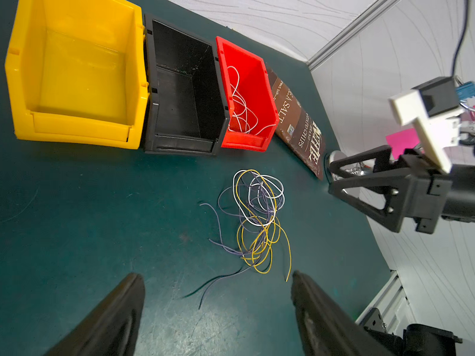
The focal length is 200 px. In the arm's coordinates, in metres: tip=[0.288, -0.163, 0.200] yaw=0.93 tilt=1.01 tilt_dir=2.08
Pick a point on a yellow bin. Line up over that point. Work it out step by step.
Yellow bin: pixel (75, 69)
Where the gripper would land: (132, 274)
Gap right in the picture ≈ -0.114 m
Gap up in the picture ≈ 0.242 m
Picture right, in the arm's axes = (cos(yaw), sin(yaw)) = (cos(0.93), sin(0.93)) = (0.598, 0.802)
Picture up, in the arm's axes = (-sin(yaw), cos(yaw)) = (-0.802, 0.598)
Move = gap right × picture right + gap up × picture up = -0.114 × (0.598, 0.802) + 0.242 × (-0.802, 0.598) = (-0.262, 0.053) m
Target = tip + move = (0.288, -0.163) + (-0.262, 0.053) = (0.026, -0.110) m
Length of the move = √((-0.262)² + 0.053²) = 0.267 m
Lined up already (within 0.02 m)? 0.267 ≥ 0.02, so no
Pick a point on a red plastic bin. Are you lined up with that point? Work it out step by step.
Red plastic bin: pixel (255, 90)
Where the gripper would land: (132, 274)
Gap right in the picture ≈ 0.188 m
Gap up in the picture ≈ 0.328 m
Picture right, in the arm's axes = (cos(yaw), sin(yaw)) = (cos(0.93), sin(0.93)) = (0.598, 0.802)
Picture up, in the arm's axes = (-sin(yaw), cos(yaw)) = (-0.802, 0.598)
Move = gap right × picture right + gap up × picture up = 0.188 × (0.598, 0.802) + 0.328 × (-0.802, 0.598) = (-0.151, 0.347) m
Target = tip + move = (0.288, -0.163) + (-0.151, 0.347) = (0.137, 0.184) m
Length of the move = √((-0.151)² + 0.347²) = 0.378 m
Lined up (within 0.02 m)? 0.378 ≥ 0.02, so no
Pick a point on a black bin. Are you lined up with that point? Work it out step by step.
Black bin: pixel (188, 110)
Where the gripper would land: (132, 274)
Gap right in the picture ≈ 0.056 m
Gap up in the picture ≈ 0.251 m
Picture right, in the arm's axes = (cos(yaw), sin(yaw)) = (cos(0.93), sin(0.93)) = (0.598, 0.802)
Picture up, in the arm's axes = (-sin(yaw), cos(yaw)) = (-0.802, 0.598)
Move = gap right × picture right + gap up × picture up = 0.056 × (0.598, 0.802) + 0.251 × (-0.802, 0.598) = (-0.168, 0.195) m
Target = tip + move = (0.288, -0.163) + (-0.168, 0.195) = (0.120, 0.032) m
Length of the move = √((-0.168)² + 0.195²) = 0.257 m
Lined up (within 0.02 m)? 0.257 ≥ 0.02, so no
